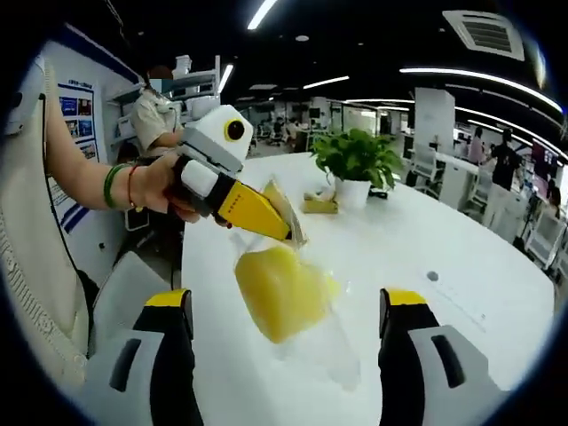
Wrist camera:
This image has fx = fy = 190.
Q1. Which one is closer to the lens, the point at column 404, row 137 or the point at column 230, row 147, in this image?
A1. The point at column 230, row 147

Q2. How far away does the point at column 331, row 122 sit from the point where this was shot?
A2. 212.7 inches

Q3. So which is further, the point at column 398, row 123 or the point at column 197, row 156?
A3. The point at column 398, row 123

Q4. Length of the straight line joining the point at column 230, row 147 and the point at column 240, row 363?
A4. 13.5 inches

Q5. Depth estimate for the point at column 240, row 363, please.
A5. 9.5 inches

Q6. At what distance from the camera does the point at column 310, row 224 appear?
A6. 25.9 inches

